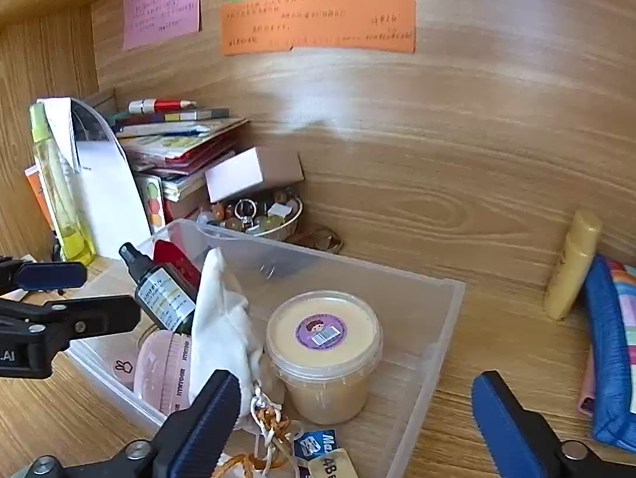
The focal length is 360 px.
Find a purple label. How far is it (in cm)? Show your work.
Position in the image: (322, 329)
Opposite edges: (295, 331), (346, 331)
Apparent size = 346 − 295 = 51 px
Real size ≈ 2.9 cm
Depth = focal length × real size / apparent size = 360 × 2.9 / 51 = 20.5 cm
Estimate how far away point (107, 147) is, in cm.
27.6
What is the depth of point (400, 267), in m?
0.393
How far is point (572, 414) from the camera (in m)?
0.227
